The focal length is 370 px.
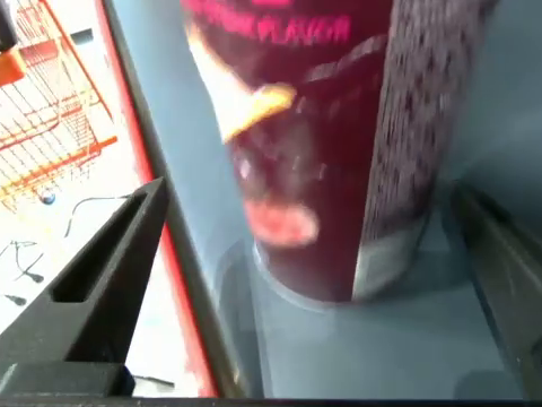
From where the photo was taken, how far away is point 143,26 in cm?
32.8

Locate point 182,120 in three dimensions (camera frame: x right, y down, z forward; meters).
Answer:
(-0.057, -0.054, 0.241)

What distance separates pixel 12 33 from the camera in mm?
558

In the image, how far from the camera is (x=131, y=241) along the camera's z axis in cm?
9.4

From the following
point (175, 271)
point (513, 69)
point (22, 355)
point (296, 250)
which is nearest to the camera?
point (22, 355)

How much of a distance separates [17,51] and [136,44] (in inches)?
15.88

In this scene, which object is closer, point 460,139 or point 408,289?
point 408,289

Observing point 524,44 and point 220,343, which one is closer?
point 220,343

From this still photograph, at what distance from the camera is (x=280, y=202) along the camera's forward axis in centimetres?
11.1

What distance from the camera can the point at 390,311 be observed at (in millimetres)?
152

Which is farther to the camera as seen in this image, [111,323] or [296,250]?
[296,250]

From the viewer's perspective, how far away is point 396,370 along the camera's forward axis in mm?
138

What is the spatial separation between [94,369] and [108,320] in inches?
0.77

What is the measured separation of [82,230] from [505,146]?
4.418 ft

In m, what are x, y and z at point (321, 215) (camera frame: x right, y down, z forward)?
(0.015, 0.004, 0.109)

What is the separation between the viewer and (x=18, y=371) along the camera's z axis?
0.206 feet

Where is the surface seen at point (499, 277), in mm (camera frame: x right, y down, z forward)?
(59, 19, 93)

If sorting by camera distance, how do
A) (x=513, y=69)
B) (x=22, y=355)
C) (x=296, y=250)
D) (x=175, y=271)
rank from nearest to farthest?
(x=22, y=355), (x=296, y=250), (x=175, y=271), (x=513, y=69)

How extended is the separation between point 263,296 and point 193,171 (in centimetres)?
8.8

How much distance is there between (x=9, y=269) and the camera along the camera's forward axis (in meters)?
1.24

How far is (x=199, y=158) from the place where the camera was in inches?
8.55

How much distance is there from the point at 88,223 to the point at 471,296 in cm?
135.9

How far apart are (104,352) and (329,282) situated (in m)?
0.09
